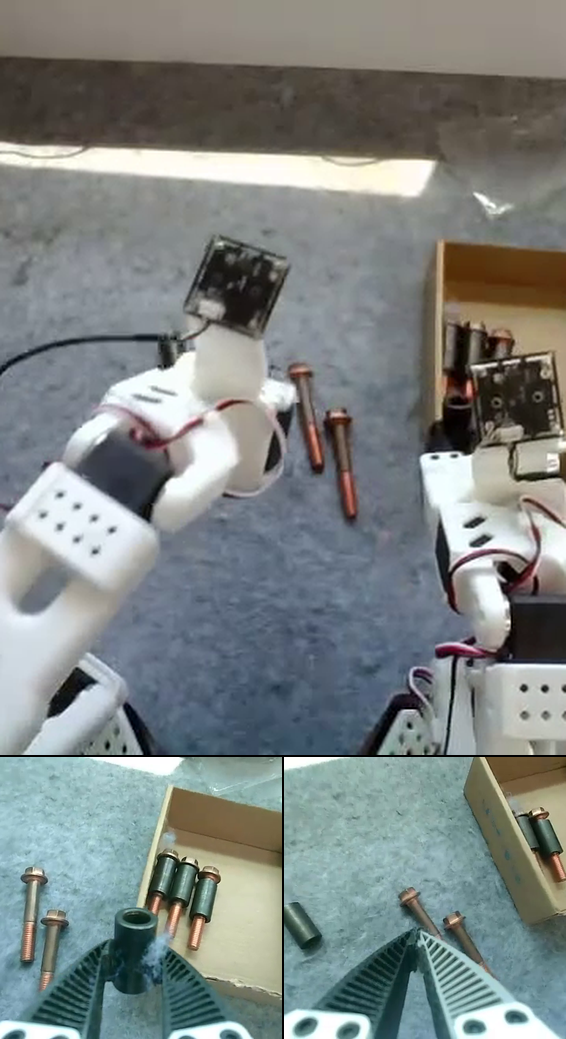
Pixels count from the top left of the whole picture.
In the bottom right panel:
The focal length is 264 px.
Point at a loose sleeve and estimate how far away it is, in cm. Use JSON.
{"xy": [300, 926], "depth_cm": 20.0}
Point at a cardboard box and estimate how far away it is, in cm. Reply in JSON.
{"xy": [505, 856], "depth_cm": 22.9}
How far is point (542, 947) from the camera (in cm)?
23.0
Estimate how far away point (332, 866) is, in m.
0.23
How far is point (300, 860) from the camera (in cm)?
23.4
